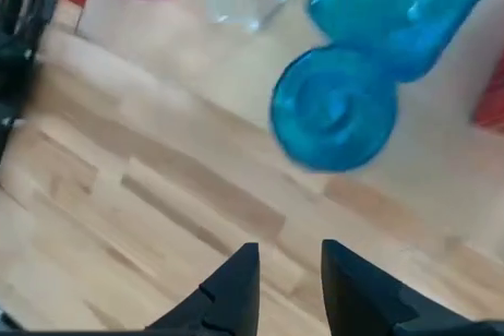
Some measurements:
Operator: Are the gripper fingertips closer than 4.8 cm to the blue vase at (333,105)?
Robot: no
